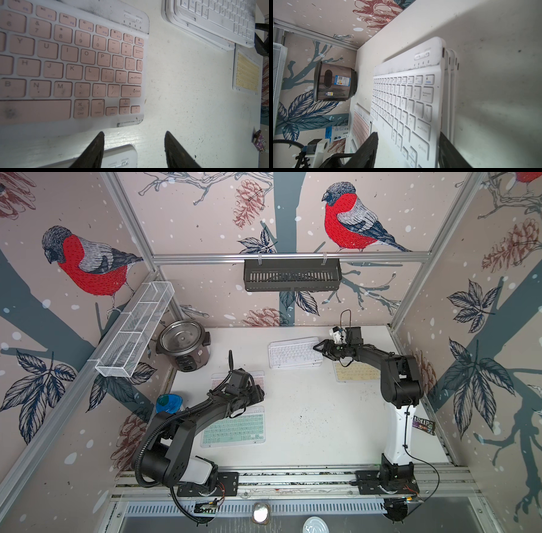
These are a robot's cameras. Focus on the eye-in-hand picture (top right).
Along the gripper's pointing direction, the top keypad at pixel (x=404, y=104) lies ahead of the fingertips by 0.04 m.
